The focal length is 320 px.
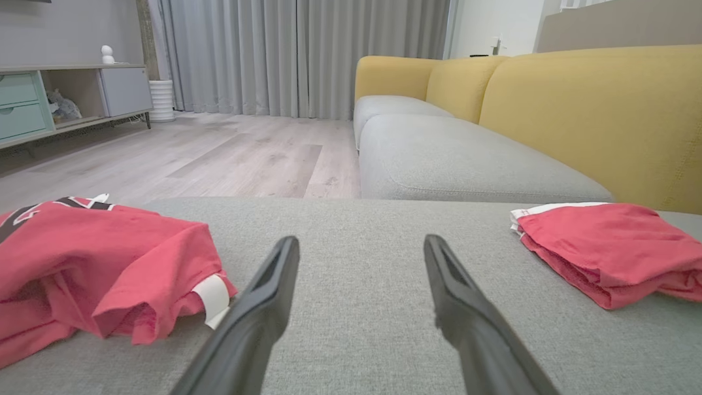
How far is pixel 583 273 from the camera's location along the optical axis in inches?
10.90

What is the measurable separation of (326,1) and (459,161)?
3.232 metres

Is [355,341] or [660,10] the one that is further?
[660,10]

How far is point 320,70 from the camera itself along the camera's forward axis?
141.36 inches

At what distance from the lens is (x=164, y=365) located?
206mm

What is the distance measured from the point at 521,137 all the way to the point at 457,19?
2.398 metres

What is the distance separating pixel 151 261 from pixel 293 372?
0.121m

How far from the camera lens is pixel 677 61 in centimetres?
67.6

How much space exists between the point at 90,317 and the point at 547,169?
917 millimetres

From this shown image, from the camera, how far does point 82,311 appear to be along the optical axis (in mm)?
221

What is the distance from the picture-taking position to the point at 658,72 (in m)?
0.708

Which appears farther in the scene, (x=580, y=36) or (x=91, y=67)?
(x=91, y=67)

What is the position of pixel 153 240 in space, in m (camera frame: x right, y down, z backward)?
(-0.147, 0.033, -0.239)

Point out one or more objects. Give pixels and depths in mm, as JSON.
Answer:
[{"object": "low cabinet", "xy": [6, 108], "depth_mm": 1550}]

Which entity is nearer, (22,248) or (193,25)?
(22,248)

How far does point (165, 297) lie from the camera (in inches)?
7.32

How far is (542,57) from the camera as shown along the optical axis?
1251 millimetres

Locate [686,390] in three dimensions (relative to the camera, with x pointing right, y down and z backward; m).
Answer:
(0.237, 0.135, -0.196)
